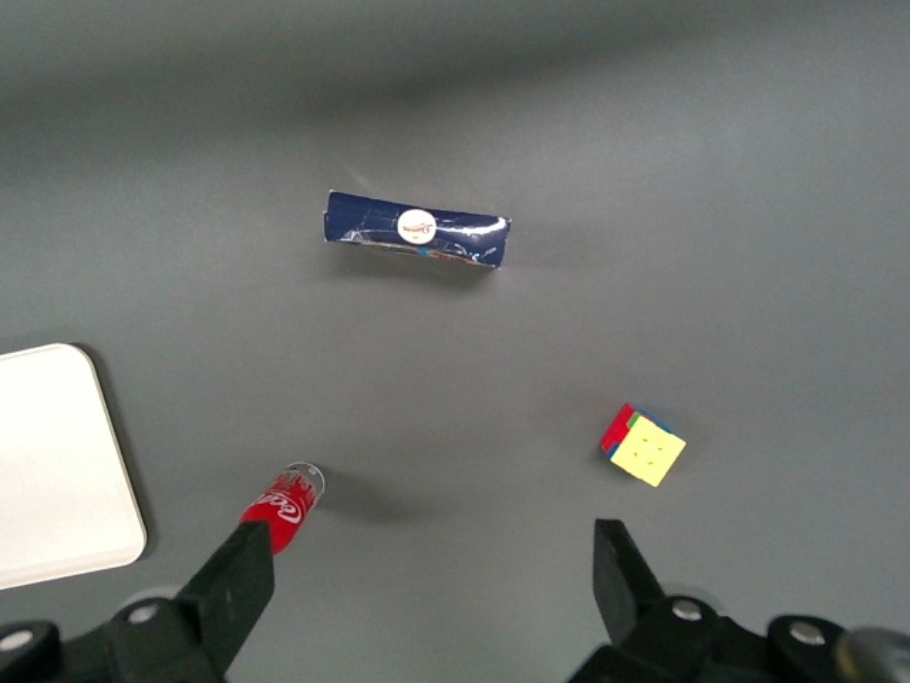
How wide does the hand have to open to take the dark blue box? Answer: about 3.7 centimetres
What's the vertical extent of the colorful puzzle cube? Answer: about 5.8 centimetres
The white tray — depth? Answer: about 63.2 centimetres
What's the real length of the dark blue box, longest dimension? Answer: about 15.2 centimetres
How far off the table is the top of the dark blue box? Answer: about 12.8 centimetres
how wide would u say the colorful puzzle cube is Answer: about 7.2 centimetres
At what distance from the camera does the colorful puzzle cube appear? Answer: about 55.1 centimetres
